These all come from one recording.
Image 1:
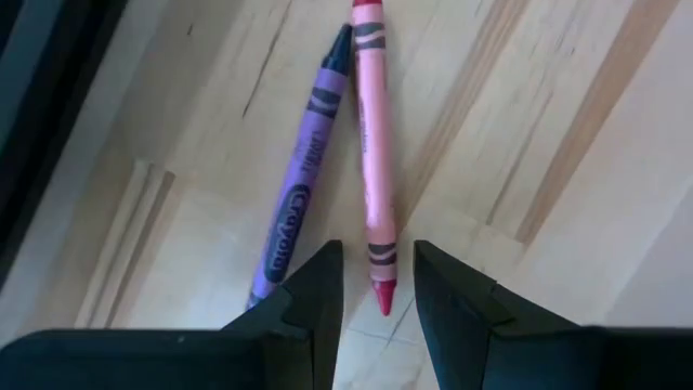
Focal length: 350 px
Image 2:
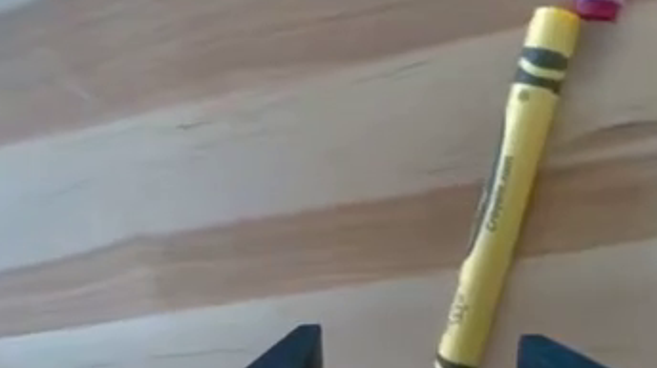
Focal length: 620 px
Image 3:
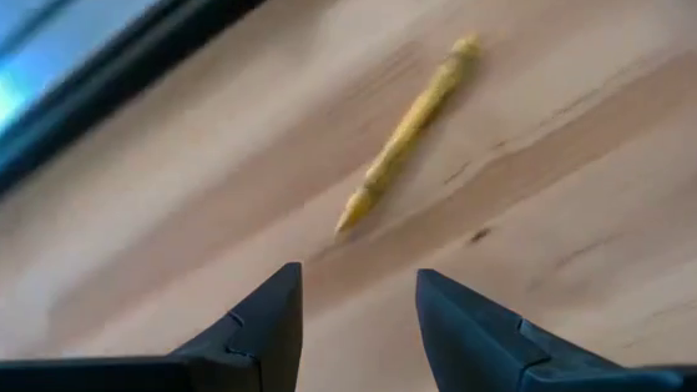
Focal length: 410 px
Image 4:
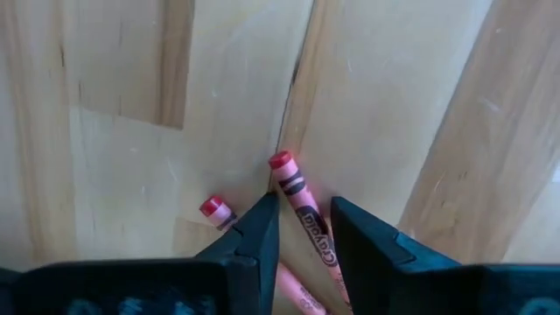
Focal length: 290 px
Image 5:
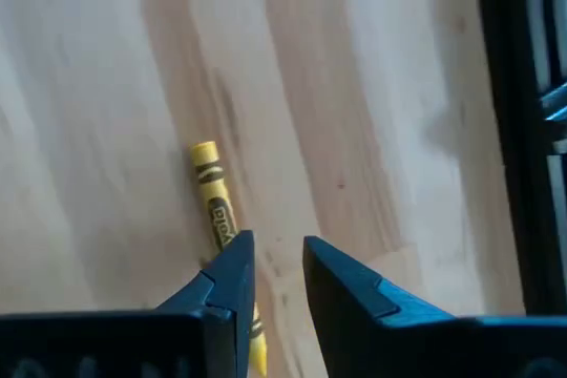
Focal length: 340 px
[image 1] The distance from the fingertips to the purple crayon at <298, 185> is 3.5 cm.
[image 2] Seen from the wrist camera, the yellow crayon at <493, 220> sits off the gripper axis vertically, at 1.9 cm up.
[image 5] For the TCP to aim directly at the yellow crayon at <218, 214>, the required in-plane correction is 2.4 cm to the left and 0.3 cm up.
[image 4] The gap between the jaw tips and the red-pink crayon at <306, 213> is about 1.3 cm.
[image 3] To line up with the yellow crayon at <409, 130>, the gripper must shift right.
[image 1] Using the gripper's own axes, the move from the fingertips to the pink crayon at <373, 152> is 0.3 cm to the left, 3.4 cm up and 0.0 cm forward.
